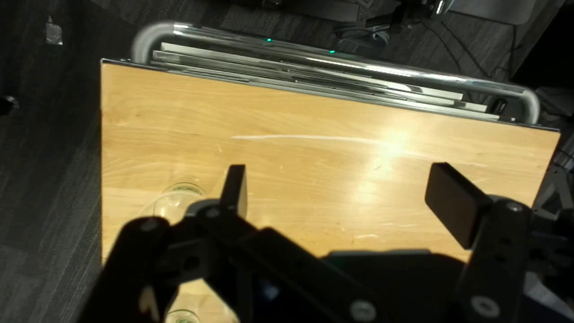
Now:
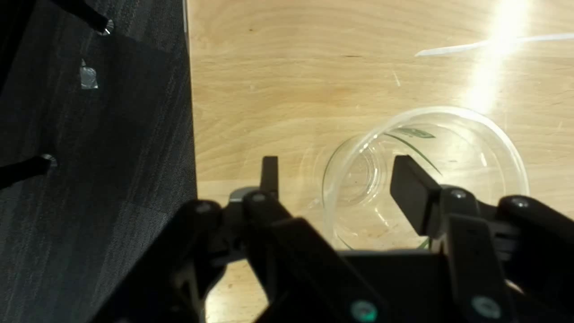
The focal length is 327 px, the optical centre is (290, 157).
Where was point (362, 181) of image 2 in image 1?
[196, 197]
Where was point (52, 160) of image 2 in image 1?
[15, 103]
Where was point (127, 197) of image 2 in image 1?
[82, 144]
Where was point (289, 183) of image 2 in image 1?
[154, 193]
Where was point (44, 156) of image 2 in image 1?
[7, 98]
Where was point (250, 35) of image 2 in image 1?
[137, 117]
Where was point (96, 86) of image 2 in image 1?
[60, 42]
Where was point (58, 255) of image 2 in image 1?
[14, 184]
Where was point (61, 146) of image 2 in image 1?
[24, 91]
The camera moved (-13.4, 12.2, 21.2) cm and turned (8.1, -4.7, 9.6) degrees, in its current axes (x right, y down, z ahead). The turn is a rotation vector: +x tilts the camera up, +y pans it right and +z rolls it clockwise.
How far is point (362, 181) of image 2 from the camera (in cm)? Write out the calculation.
Match in image 1: (196, 197)
Lens distortion: small
With the camera's turn undone = (196, 197) rotated by (-8.1, 4.7, -9.6) degrees = (234, 257)
Disparity in x = 234 - 362 = -128 px
Pixels from centre = 234 - 290 = -56 px
Depth = (focal length * move right - pixels from centre * move ahead) / disparity = (327 * (-13.4) - (-56) * 21.2) / (-128) = (-4381.8 - (-1187.2)) / (-128) = -3194.6 / (-128) = 25.0 cm
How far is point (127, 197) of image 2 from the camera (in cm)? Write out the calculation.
Match in image 1: (82, 144)
Lens distortion: small
With the camera's turn undone = (82, 144) rotated by (-8.1, 4.7, -9.6) degrees = (120, 221)
Disparity in y = 221 - 197 = 24 px
Pixels from centre = 221 - 157 = 64 px
Depth = (focal length * move down - pixels from centre * move ahead) / disparity = (327 * 12.2 - 64 * 21.2) / 24 = (3989.4 - 1356.8) / 24 = 2632.6 / 24 = 109.7 cm
